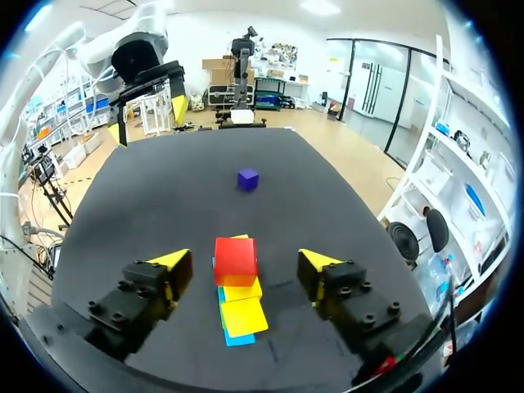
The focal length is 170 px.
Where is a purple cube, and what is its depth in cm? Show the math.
Position in the image: (248, 176)
Edges: (248, 168), (248, 191)
Size in pixels = 191 - 168 = 23 px
Real size ~ 4.7 cm
Distance from the camera = focal length * real size / size in pixels = 170 * 4.7 / 23 = 34.7 cm
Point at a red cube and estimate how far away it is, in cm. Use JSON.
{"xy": [235, 254], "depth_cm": 11.6}
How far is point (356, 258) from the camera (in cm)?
23.8
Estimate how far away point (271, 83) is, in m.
3.55
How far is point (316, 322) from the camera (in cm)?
16.3
